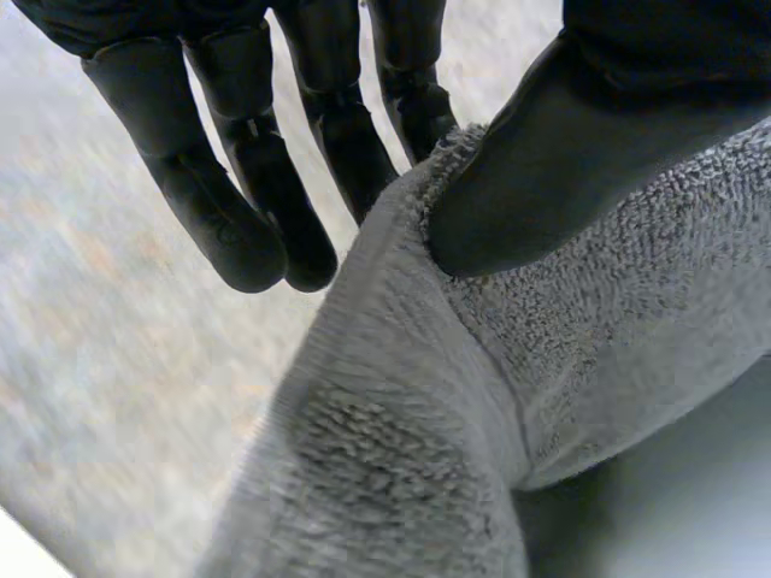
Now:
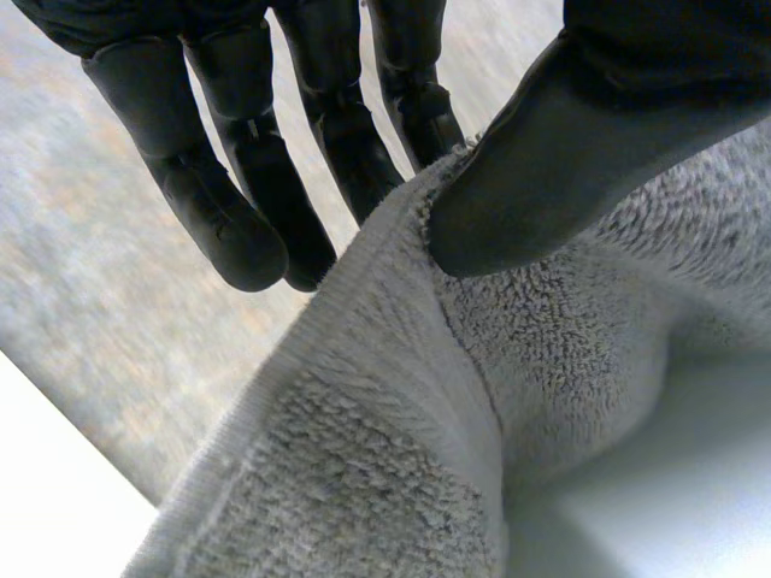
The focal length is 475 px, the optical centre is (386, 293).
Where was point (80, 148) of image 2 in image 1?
[64, 272]
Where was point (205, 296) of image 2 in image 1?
[198, 410]
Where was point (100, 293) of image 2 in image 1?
[89, 417]
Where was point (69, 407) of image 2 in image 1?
[57, 543]
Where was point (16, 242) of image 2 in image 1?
[0, 373]
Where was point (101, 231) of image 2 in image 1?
[88, 353]
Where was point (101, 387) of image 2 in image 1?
[92, 517]
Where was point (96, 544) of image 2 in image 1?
out of view
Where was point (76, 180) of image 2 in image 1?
[61, 304]
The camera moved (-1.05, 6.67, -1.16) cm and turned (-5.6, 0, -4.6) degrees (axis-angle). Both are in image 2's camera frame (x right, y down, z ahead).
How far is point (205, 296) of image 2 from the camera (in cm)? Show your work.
In image 1: (198, 410)
Lens distortion: small
Without the rotation = (198, 410) rotated by (5.6, 0, 4.6) degrees = (194, 347)
Disparity in y = 347 − 296 = 51 px
Pixels from centre = 347 − 293 = 54 px
Depth = (focal length × move down − pixels from centre × move ahead) ÷ disparity = (475 × 6.67 − 54 × (-1.16)) ÷ 51 = (3168.25 − (-62.64)) ÷ 51 = 3230.89 ÷ 51 = 63.4 cm
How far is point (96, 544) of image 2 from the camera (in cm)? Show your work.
In image 1: out of view, so can't triangulate
Estimated depth ≈ 53.1 cm
